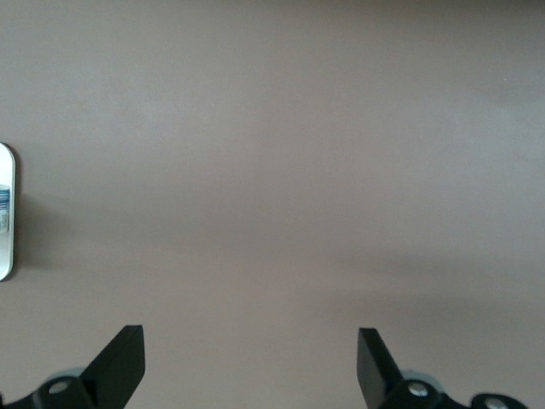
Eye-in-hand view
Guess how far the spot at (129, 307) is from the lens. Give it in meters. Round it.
0.58 m
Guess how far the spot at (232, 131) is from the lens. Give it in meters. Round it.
0.54 m
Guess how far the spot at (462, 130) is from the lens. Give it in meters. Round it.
0.53 m
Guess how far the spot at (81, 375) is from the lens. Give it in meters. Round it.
0.11 m
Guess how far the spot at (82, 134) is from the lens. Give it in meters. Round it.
0.55 m
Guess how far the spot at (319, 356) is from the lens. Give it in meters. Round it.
0.58 m
